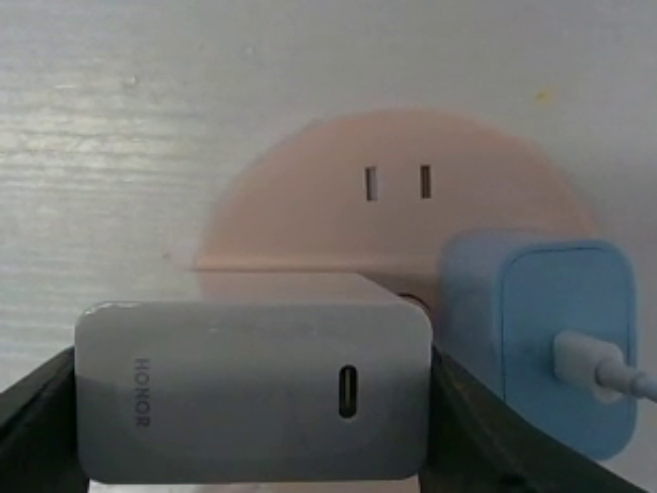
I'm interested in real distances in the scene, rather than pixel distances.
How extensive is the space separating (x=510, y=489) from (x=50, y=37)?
16.8 cm

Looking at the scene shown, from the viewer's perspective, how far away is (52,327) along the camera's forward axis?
8.37 inches

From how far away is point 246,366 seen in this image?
127 mm

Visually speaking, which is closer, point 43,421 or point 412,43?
point 43,421

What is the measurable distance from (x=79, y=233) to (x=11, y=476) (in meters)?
0.117

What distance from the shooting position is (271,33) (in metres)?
0.214

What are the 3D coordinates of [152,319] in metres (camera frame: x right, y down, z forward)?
(-0.027, 0.011, 0.127)

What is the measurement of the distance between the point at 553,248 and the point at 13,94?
13.7 centimetres

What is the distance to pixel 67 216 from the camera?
0.693 ft

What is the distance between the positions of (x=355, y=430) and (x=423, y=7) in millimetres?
127

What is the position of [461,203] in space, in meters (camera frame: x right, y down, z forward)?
(0.034, -0.011, 0.220)

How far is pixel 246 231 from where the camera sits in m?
0.216

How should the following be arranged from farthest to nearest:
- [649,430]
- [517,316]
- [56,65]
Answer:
[649,430] → [56,65] → [517,316]

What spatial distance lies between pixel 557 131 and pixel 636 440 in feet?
0.286

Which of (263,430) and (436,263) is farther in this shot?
(436,263)

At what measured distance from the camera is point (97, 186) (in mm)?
212

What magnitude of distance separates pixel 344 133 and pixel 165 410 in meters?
0.109

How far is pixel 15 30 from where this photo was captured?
8.14 inches

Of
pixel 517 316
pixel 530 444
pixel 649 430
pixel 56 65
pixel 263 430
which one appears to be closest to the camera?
pixel 530 444

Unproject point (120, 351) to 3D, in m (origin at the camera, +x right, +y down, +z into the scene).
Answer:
(-0.032, 0.016, 0.126)

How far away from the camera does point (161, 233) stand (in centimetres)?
21.4

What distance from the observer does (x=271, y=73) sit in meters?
0.214

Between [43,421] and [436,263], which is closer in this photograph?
[43,421]
